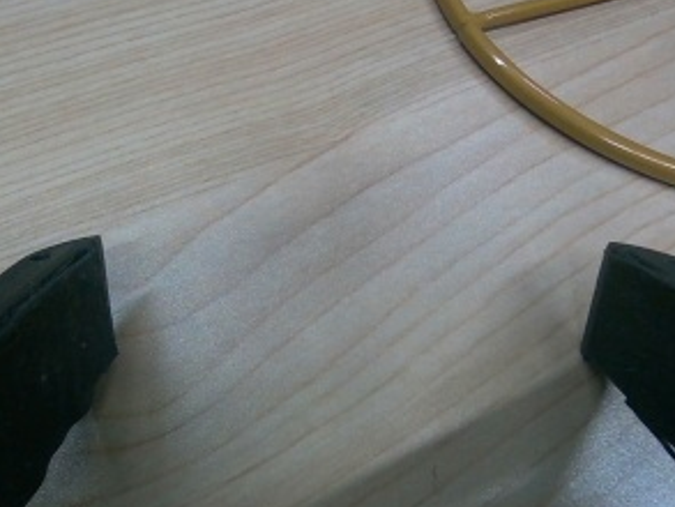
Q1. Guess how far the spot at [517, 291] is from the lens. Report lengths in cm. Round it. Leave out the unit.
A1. 11

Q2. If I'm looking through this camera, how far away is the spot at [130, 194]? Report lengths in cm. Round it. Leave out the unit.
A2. 11

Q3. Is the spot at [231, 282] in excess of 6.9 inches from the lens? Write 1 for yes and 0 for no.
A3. 0

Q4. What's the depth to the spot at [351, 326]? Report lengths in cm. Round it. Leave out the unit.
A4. 10

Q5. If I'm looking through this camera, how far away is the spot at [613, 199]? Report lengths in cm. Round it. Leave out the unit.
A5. 12

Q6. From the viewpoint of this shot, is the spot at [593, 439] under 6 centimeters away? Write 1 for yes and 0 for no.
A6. 0

